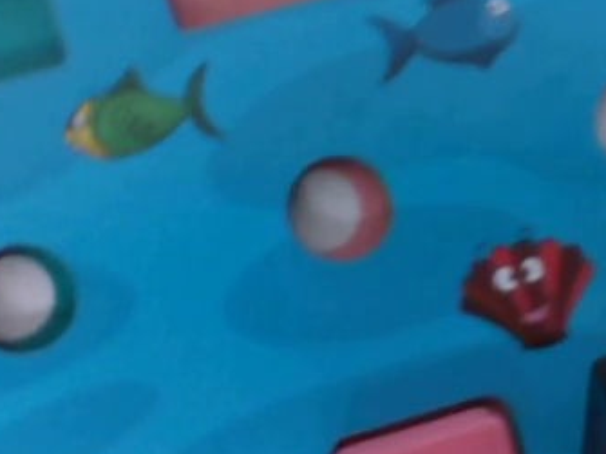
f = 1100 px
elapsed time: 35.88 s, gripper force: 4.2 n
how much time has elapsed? 35.88 s
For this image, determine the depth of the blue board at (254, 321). Somewhere near 5.0 inches.
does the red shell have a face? yes, it has eyes and a smiling mouth.
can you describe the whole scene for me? it's a close-up of a blue, underwater-themed surface with cartoon sea creatures printed on it, including a green and yellow fish, a blue fish and a red shell with a face. there are round holes with coloured edges in it, and pinkish-red block-like shapes at the top and bottom. the image is a bit blurry.
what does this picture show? a blurry close-up of a blue board with cartoon sea creatures and round holes on it.
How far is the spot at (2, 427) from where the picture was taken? 5.0 inches, roughly.
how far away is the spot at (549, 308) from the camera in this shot Somewhere near 5.0 inches.
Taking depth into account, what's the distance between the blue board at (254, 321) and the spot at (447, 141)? Roughly 1.2 inches.
